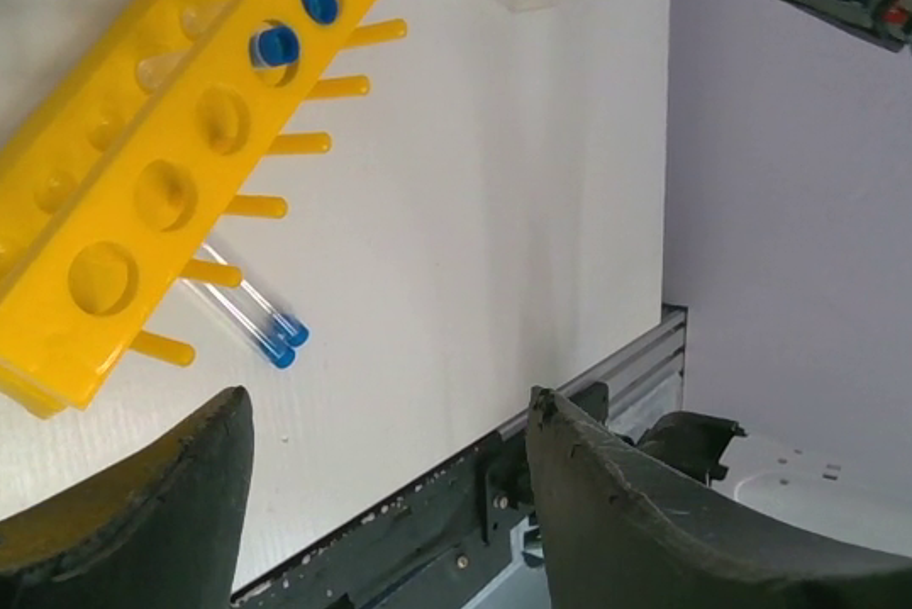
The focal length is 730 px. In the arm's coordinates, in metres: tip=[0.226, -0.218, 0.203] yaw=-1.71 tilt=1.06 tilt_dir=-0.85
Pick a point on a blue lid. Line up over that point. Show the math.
Blue lid: at (321, 0)
Where the gripper would land: (128, 341)
Error right in the image ≈ 0.079 m
Error up in the image ≈ 0.111 m
Image right, in the arm's axes = (cos(yaw), sin(yaw)) = (cos(-1.71), sin(-1.71)) = (-0.139, -0.990)
Image up, in the arm's axes = (-sin(yaw), cos(yaw)) = (0.990, -0.139)
Move = error right × image right + error up × image up = 0.079 × (-0.139, -0.990) + 0.111 × (0.990, -0.139) = (0.099, -0.094) m
New position = tip + move = (0.226, -0.218) + (0.099, -0.094) = (0.325, -0.312) m
Length of the move = √(0.099² + (-0.094)²) = 0.137 m
Already lined up (within 0.02 m)? 0.137 ≥ 0.02, so no
